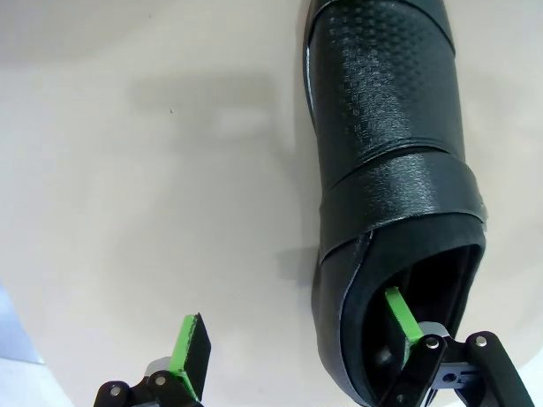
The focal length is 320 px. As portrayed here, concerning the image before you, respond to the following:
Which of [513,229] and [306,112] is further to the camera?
[513,229]

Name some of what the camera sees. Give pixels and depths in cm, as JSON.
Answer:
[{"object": "shoe", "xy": [383, 158], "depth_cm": 11.1}]

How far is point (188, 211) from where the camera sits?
18.2 centimetres

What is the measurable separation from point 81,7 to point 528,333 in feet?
1.731

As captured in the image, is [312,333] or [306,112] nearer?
[306,112]

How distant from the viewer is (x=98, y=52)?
0.477 feet

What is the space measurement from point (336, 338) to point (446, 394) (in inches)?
11.78

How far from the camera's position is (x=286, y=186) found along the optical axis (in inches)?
7.24

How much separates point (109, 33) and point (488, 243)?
30.4 cm

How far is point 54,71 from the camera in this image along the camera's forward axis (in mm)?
144

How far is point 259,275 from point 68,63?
17.7cm

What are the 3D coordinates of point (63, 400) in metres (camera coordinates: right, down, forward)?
(-1.211, 1.113, 1.300)

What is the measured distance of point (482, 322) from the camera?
0.828 feet

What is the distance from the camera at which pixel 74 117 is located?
6.11 inches

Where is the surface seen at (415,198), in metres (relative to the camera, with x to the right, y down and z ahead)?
(0.049, -0.002, 0.102)

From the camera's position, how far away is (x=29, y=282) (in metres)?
0.184

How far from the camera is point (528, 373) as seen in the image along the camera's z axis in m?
0.328

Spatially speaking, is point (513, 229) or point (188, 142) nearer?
point (188, 142)
